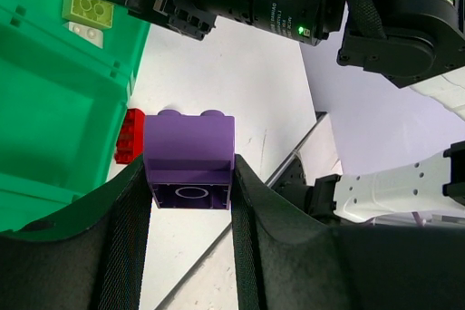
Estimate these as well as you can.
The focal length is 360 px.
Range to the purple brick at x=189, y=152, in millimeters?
~120 millimeters.
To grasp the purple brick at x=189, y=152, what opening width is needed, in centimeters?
~3.1 centimeters.
